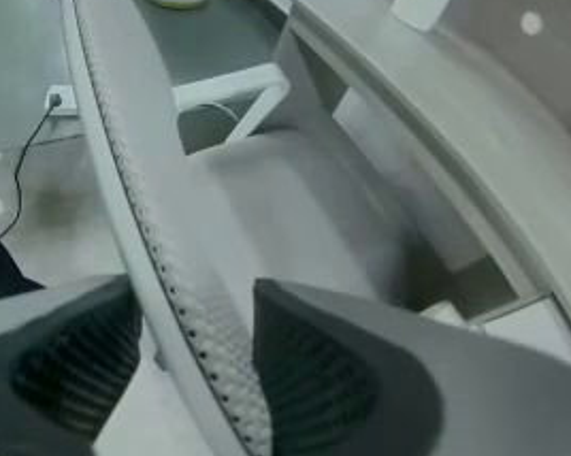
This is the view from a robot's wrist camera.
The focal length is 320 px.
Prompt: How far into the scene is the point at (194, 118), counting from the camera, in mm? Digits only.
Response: 889

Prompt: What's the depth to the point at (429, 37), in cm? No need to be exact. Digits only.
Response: 57

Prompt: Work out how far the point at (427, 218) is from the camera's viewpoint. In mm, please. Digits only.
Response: 932

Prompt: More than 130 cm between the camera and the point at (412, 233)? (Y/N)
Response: N

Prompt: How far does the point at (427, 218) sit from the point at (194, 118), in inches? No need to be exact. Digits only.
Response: 29

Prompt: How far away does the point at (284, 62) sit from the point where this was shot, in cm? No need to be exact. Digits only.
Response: 68

